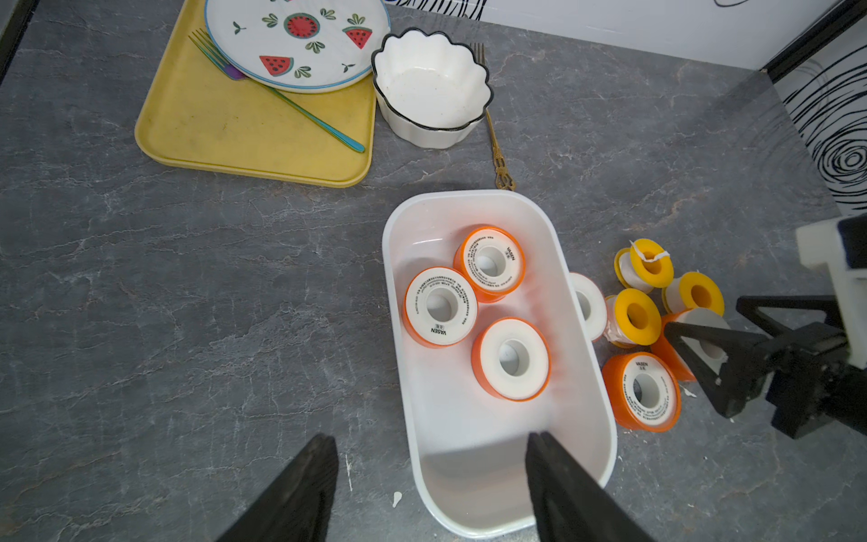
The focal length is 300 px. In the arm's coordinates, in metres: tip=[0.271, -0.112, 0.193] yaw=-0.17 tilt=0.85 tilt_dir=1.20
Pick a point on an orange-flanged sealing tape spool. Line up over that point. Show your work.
Orange-flanged sealing tape spool: at (642, 388)
Where the gripper would land: (384, 412)
Error right in the image ≈ 0.268 m
Error up in the image ≈ 0.019 m
Image right, in the arm's axes = (cos(yaw), sin(yaw)) = (cos(-0.17), sin(-0.17)) = (0.986, -0.169)
Image up, in the arm's axes = (-sin(yaw), cos(yaw)) = (0.169, 0.986)
Move = error right × image right + error up × image up = 0.268 × (0.986, -0.169) + 0.019 × (0.169, 0.986) = (0.267, -0.027) m
Target = tip + move = (0.271, -0.112) + (0.267, -0.027) = (0.538, -0.139) m
Length of the move = √(0.267² + (-0.027)²) = 0.268 m
Lined up already (within 0.02 m)? 0.268 ≥ 0.02, so no
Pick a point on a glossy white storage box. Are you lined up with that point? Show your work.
Glossy white storage box: at (468, 430)
Where the gripper would land: (384, 412)
Error right in the image ≈ 0.076 m
Error up in the image ≈ -0.014 m
Image right, in the arm's axes = (cos(yaw), sin(yaw)) = (cos(-0.17), sin(-0.17)) = (0.986, -0.169)
Image up, in the arm's axes = (-sin(yaw), cos(yaw)) = (0.169, 0.986)
Move = error right × image right + error up × image up = 0.076 × (0.986, -0.169) + (-0.014) × (0.169, 0.986) = (0.073, -0.027) m
Target = tip + move = (0.271, -0.112) + (0.073, -0.027) = (0.344, -0.139) m
Length of the move = √(0.073² + (-0.027)²) = 0.078 m
Lined up (within 0.02 m)? 0.078 ≥ 0.02, so no
